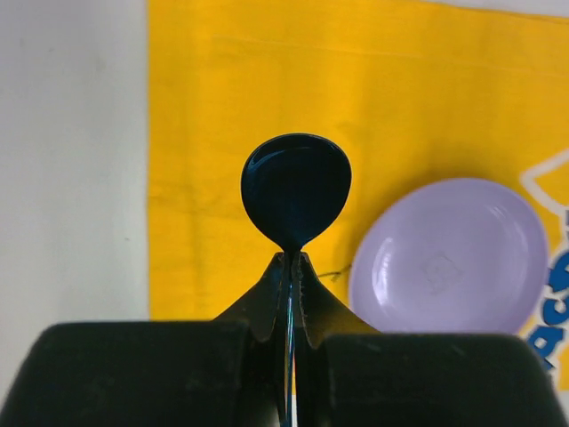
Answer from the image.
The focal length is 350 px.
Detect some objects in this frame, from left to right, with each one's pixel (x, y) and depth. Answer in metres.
yellow cloth: [414, 94]; 0.302 m
purple plate: [457, 254]; 0.345 m

